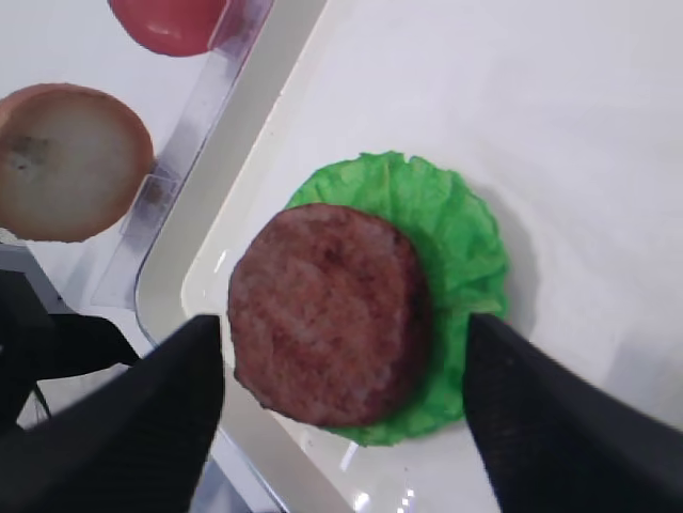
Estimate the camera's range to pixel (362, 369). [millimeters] Close to 176 mm.
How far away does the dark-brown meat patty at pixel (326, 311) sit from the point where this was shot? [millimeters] 182 mm or so.
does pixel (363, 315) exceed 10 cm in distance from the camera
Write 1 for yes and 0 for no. 1
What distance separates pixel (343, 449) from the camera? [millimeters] I'd estimate 235 mm.
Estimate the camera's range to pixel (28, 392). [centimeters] Close to 41.3 cm.
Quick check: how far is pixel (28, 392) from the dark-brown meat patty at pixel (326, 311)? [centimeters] Around 34.8 cm, point to point.
